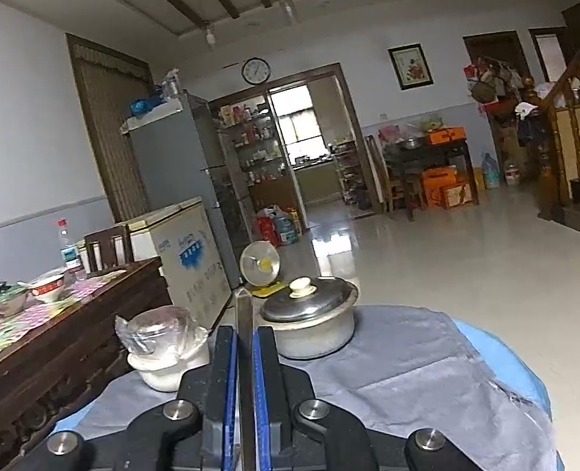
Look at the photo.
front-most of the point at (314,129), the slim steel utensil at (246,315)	slim steel utensil at (246,315)
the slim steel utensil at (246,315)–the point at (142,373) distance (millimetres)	685
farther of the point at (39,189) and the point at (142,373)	point at (39,189)
